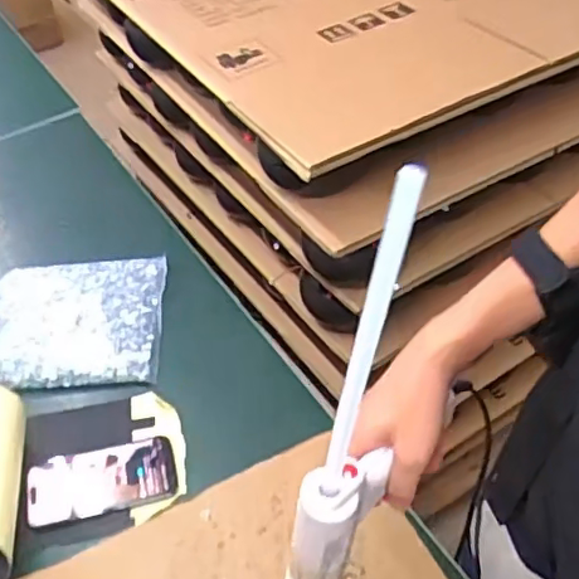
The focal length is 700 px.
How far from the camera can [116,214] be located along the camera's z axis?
1.16 meters

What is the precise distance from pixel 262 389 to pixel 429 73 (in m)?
0.41

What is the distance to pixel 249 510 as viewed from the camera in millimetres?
669

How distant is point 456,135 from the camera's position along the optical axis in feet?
2.67

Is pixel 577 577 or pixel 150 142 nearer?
pixel 577 577

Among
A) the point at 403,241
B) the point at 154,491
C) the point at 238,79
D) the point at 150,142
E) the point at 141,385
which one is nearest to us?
the point at 403,241

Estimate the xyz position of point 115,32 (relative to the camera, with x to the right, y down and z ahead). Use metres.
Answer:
(-0.297, -0.438, 1.182)

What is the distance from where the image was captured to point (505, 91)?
2.683ft

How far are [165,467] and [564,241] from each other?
0.45 m

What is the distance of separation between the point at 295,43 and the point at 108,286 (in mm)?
396

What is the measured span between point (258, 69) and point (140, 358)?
0.39m

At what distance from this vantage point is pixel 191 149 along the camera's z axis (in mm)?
1144

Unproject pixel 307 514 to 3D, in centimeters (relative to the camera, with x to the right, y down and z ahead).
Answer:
(1.1, 14.2, 44.7)

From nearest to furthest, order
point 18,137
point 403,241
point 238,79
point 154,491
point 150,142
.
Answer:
point 403,241 < point 154,491 < point 238,79 < point 18,137 < point 150,142

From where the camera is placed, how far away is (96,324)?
0.83 meters

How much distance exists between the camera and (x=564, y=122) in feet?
2.92

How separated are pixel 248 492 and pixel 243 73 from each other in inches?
20.13

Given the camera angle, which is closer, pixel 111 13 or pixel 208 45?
pixel 208 45

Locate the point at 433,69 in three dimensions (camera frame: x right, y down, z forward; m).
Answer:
(0.170, -0.259, 0.826)

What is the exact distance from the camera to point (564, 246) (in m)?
0.45

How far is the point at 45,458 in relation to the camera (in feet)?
2.41

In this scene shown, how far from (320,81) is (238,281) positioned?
17.90 inches

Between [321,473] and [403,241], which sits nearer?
[403,241]
